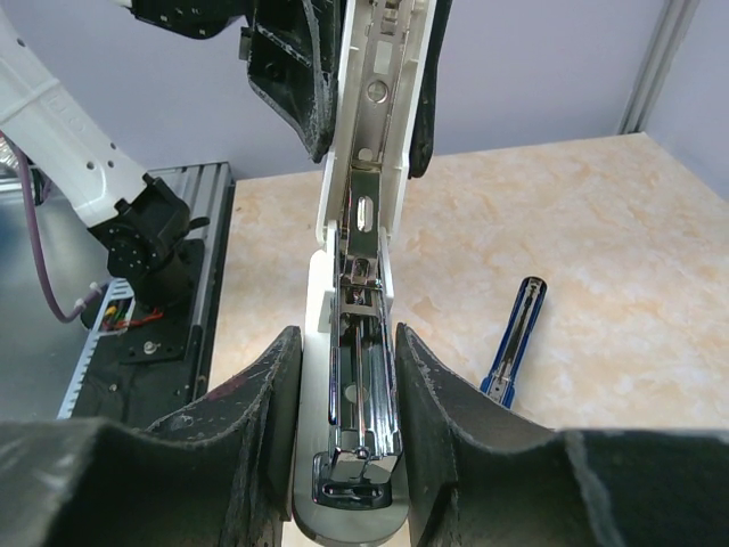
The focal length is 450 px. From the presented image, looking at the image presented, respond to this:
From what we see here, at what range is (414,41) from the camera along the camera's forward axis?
14.4 cm

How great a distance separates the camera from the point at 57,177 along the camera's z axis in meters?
0.405

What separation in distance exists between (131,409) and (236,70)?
0.500m

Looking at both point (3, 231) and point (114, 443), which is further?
point (3, 231)

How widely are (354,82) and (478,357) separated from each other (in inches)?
14.77

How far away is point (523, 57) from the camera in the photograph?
0.704 m

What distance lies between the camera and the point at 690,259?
546 millimetres

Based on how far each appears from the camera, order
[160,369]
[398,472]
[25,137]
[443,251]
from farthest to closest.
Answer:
[443,251]
[160,369]
[25,137]
[398,472]

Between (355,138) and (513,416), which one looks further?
(355,138)

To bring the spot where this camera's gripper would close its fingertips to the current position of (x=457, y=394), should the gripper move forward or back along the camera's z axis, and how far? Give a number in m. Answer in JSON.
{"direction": "back", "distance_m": 0.058}

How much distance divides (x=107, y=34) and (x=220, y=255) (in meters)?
0.348

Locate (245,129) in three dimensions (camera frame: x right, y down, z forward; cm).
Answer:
(-19.7, -24.4, 73.6)

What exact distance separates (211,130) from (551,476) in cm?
78.2

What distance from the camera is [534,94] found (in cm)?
74.9

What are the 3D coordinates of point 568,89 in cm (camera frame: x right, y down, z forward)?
(34.8, -31.9, 75.2)

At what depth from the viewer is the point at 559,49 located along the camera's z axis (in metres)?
0.702

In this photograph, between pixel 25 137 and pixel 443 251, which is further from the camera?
pixel 443 251

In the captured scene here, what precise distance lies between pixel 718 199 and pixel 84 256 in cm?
89.6

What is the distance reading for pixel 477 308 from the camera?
0.513 m

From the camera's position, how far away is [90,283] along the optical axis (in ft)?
1.904

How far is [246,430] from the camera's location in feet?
0.232

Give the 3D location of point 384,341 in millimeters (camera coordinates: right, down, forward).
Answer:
(6, 18, 126)

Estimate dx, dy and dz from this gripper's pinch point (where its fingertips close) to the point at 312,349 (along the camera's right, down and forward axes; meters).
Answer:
(-0.012, 0.002, -0.013)

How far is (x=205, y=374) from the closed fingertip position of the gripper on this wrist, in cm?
37.6

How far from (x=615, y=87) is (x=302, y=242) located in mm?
604

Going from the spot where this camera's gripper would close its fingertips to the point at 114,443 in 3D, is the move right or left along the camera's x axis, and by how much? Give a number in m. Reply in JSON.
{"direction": "left", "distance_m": 0.017}

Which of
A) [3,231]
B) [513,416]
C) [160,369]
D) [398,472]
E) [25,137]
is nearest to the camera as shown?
[513,416]
